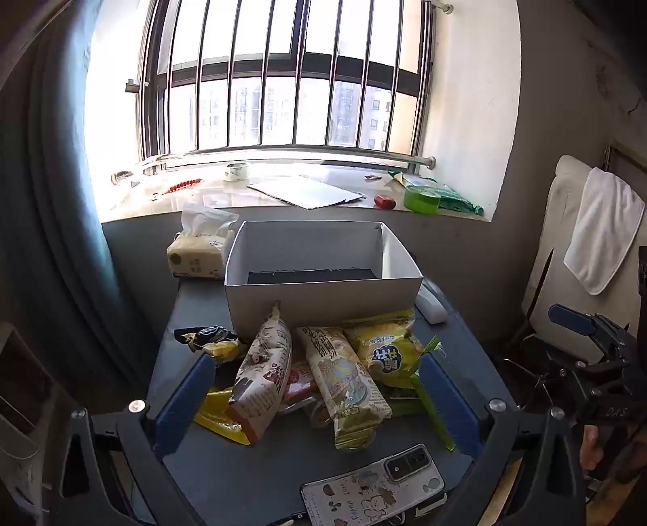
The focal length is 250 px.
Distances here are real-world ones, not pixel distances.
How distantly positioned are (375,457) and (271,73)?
1108 mm

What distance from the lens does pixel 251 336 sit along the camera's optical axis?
357 millimetres

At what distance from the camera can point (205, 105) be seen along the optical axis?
0.700 meters

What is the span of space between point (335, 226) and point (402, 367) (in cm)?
31.4

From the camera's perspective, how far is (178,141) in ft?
2.521

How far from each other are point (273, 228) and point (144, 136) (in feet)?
2.639

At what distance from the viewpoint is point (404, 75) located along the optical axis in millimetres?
746

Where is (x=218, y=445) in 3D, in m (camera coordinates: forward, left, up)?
(0.238, 0.124, -0.203)

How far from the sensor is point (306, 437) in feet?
0.865

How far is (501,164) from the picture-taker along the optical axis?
0.570 metres

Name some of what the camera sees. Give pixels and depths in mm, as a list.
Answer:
- phone [372, 490]: 200 mm
- open white box [324, 291]: 335 mm
- tissue pack [198, 251]: 457 mm

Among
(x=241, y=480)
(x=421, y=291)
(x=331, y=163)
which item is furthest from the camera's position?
(x=331, y=163)

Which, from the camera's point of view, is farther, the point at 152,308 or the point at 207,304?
the point at 152,308

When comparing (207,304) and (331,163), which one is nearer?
(207,304)

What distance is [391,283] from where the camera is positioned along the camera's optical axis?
347mm

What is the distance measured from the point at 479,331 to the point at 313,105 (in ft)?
4.065

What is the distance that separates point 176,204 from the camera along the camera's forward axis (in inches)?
21.42

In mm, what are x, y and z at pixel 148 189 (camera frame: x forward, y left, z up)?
(675, 592, 314)
